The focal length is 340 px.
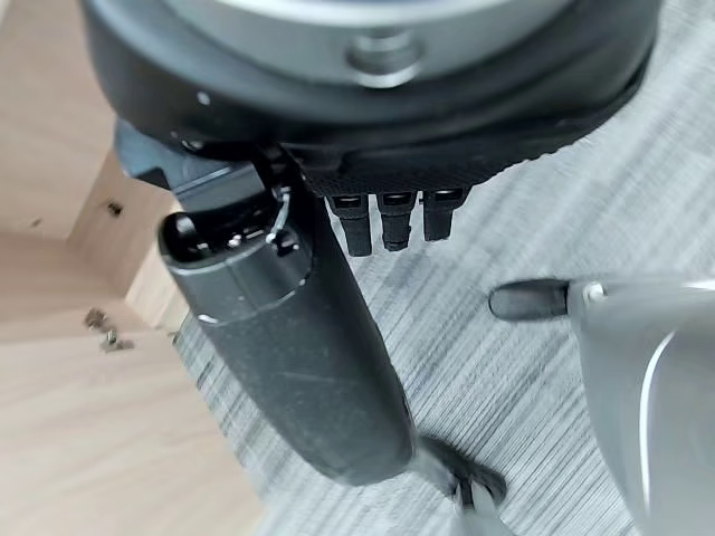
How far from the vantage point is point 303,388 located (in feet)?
0.228

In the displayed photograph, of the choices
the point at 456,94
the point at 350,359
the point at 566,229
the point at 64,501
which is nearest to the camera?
the point at 456,94

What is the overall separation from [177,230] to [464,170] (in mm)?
56

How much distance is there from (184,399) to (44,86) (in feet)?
1.894

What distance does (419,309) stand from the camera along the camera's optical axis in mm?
616

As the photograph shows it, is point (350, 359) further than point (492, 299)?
No

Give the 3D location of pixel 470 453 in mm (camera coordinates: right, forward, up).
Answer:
(197, 585, -301)

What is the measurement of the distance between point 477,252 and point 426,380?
24.4cm

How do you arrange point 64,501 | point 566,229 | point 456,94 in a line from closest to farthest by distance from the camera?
point 456,94 < point 64,501 < point 566,229

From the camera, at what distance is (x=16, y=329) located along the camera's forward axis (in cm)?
47.8

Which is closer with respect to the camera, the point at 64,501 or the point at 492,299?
the point at 64,501

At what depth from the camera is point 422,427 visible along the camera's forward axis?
613mm

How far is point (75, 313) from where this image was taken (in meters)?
0.560

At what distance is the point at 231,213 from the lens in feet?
0.202

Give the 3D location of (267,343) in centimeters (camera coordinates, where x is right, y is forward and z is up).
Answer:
(-1.7, 6.4, -1.2)

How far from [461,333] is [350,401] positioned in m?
0.555

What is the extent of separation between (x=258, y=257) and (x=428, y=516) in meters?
0.712

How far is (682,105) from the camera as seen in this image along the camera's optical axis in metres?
0.489

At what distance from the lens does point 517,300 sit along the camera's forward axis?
545mm

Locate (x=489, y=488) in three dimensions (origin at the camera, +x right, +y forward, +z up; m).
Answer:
(0.219, 0.558, -0.344)

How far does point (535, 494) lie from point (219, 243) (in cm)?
68.2

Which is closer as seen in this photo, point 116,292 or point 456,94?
point 456,94

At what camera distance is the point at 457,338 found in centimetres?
59.6
